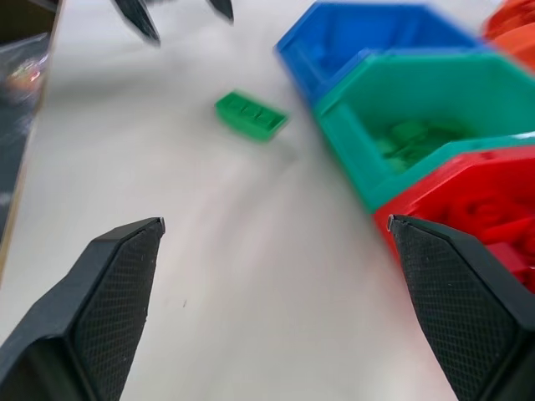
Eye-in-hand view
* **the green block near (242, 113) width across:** 3cm.
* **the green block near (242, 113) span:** 6cm.
